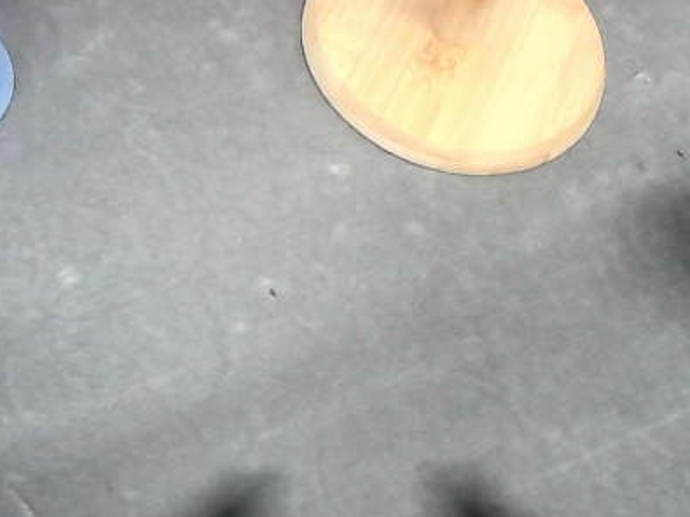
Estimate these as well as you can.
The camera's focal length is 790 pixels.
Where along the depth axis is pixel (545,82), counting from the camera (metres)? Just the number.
0.384
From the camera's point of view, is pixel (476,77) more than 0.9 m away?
Nope.
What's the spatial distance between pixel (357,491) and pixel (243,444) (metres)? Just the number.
0.045
